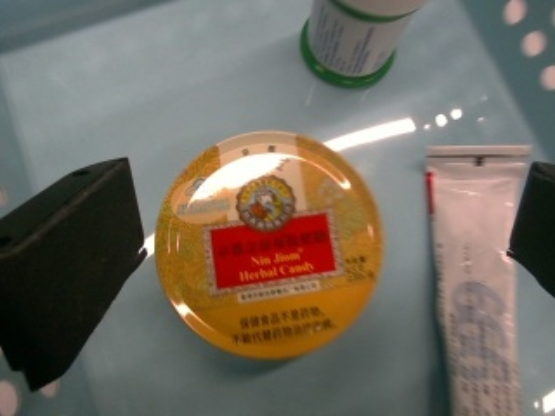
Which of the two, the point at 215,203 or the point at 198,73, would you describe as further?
the point at 198,73

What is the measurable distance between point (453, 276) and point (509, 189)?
0.038 meters

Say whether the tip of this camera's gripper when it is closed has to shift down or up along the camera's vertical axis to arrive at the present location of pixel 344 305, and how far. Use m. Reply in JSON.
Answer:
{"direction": "down", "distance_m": 0.034}

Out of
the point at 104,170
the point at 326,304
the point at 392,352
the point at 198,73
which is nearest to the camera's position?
the point at 104,170

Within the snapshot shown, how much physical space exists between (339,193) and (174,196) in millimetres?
51

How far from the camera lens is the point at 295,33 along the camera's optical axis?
157 mm

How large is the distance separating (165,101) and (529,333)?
0.544 ft

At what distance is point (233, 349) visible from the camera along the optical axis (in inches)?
4.35

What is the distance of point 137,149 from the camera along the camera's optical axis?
14.9 centimetres

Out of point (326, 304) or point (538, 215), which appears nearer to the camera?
point (538, 215)

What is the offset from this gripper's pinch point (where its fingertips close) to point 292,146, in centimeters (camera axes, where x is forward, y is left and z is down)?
(1.5, 0.7, -1.5)

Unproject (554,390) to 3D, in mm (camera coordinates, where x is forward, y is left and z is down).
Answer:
(129, -101, 67)

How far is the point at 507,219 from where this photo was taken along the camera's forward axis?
12.7cm

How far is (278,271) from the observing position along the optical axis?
0.115 metres

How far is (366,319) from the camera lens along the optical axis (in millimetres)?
136

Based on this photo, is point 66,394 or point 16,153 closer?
point 66,394

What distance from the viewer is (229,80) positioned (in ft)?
0.504

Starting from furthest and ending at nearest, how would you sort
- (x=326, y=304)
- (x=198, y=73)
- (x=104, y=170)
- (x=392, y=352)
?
(x=198, y=73), (x=392, y=352), (x=326, y=304), (x=104, y=170)

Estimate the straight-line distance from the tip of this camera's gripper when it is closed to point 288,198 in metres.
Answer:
0.014

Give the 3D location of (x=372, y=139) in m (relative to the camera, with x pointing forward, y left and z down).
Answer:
(0.148, -0.038, -0.027)

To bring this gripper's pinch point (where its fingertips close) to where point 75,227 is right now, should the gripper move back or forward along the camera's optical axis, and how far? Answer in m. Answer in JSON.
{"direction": "back", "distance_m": 0.041}

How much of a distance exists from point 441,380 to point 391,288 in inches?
1.43

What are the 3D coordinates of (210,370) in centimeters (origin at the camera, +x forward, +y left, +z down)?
(13.3, 2.3, 5.7)

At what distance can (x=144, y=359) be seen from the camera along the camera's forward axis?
134 millimetres

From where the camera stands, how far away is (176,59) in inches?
6.14

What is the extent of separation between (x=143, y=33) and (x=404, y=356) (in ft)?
0.536

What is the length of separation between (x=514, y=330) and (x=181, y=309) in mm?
105
